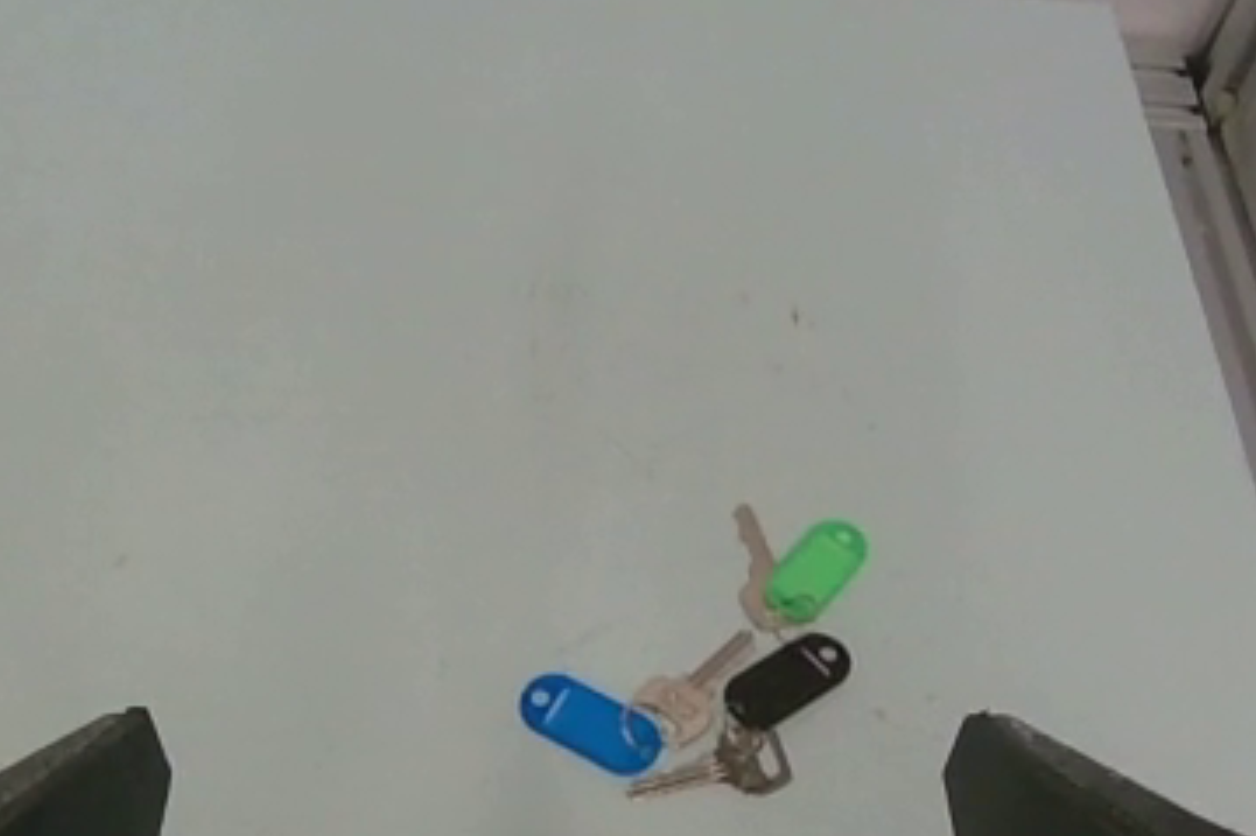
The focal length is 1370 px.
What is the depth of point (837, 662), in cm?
46.1
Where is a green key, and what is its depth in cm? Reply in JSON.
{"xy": [823, 561], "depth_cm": 48.6}
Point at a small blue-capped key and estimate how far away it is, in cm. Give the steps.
Position in the image: (561, 704)
Edges: (527, 693), (655, 757)
Span in pixels = sqrt((655 - 527)^2 + (757 - 693)^2) = 143 px
True span ≈ 4.7 cm
Depth = focal length * true span / span in pixels = 1370 * 4.7 / 143 = 45.0 cm
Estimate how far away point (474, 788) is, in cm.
43.2
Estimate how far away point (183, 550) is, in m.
0.48
